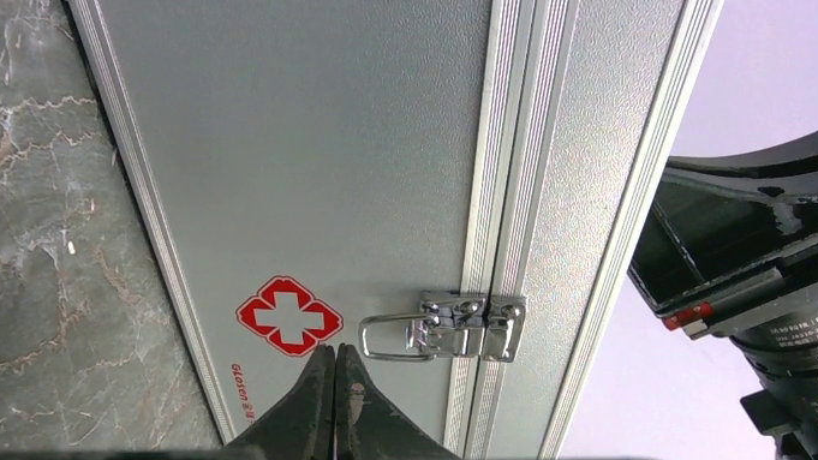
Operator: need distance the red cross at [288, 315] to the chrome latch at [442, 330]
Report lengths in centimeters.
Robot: About 5.7 cm
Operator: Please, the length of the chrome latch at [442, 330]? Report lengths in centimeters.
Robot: About 5.7 cm
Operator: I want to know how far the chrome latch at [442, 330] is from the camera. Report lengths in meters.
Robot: About 0.181 m
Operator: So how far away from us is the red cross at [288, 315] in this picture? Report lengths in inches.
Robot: About 7.7 in
